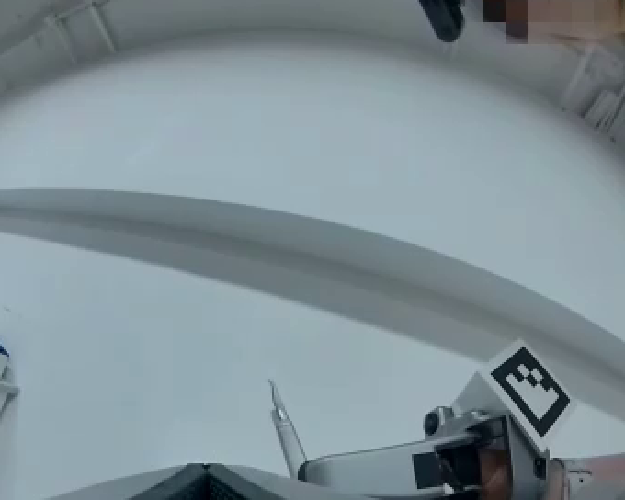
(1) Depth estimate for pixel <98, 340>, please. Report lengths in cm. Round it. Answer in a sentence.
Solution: Pixel <98, 340> appears at a camera distance of 62 centimetres.
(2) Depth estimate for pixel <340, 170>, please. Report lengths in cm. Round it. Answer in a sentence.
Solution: Pixel <340, 170> appears at a camera distance of 88 centimetres.
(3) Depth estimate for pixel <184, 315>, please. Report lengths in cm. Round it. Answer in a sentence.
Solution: Pixel <184, 315> appears at a camera distance of 71 centimetres.
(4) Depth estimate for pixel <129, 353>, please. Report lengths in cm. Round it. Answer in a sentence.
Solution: Pixel <129, 353> appears at a camera distance of 62 centimetres.
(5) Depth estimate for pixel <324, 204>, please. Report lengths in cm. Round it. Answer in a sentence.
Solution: Pixel <324, 204> appears at a camera distance of 79 centimetres.
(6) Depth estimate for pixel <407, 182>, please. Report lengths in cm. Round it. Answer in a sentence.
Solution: Pixel <407, 182> appears at a camera distance of 89 centimetres.
